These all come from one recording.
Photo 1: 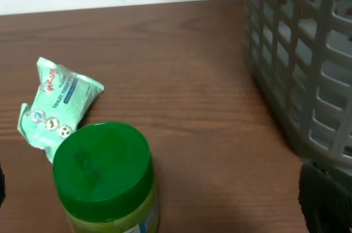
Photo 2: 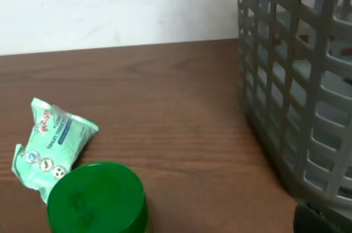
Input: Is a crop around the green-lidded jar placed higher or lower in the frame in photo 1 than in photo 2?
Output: higher
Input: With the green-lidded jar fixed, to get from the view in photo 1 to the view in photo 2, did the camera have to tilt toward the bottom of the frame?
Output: no
